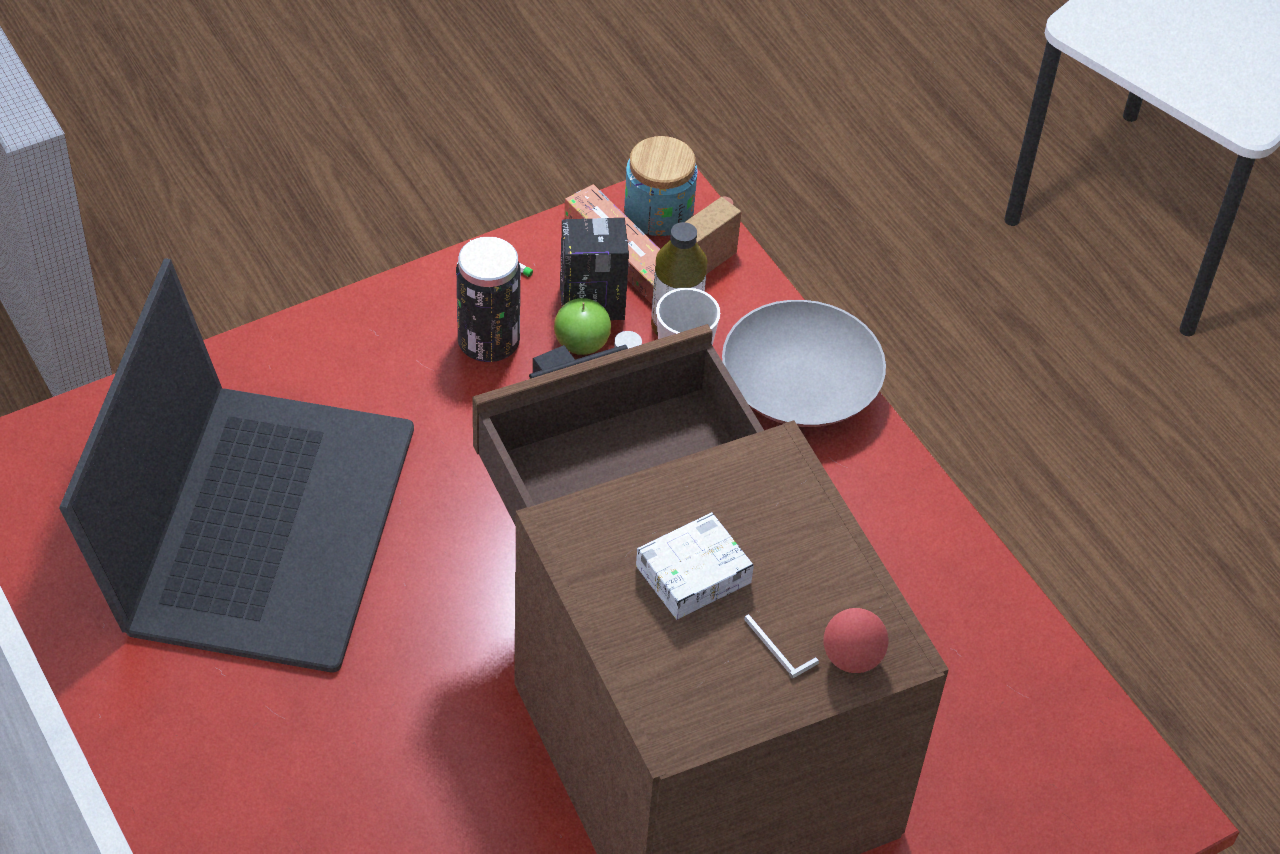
In this image, the depth of the bowl at (x=804, y=362) is roughly 2.8 metres.
The camera is separated from the ball at (x=855, y=640) by 2.1 metres.
As far as I can tell, the box at (x=694, y=565) is 2.2 metres from the camera.
The estimated distance from the hex key at (x=778, y=653) to the box at (x=694, y=565) is 0.1 metres.
The camera is separated from the spot at pixel (x=725, y=380) by 2.4 metres.
